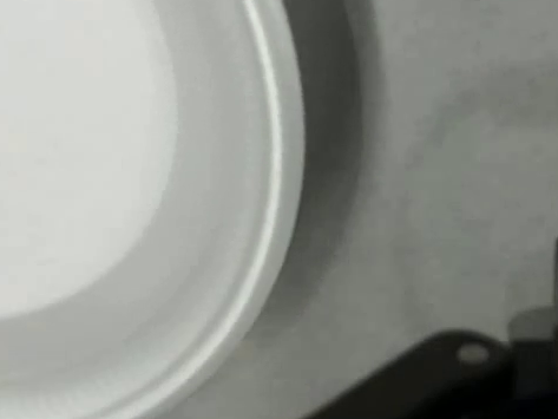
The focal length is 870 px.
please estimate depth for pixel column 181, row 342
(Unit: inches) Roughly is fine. 9 in
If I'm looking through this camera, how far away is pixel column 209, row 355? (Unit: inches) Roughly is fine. 9 in
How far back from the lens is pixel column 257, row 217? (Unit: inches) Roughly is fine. 8 in
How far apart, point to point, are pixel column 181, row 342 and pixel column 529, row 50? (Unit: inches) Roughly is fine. 4 in
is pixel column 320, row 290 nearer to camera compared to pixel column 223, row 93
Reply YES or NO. NO
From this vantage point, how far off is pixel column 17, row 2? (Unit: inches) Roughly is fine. 9 in
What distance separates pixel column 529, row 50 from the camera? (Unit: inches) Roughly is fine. 8 in
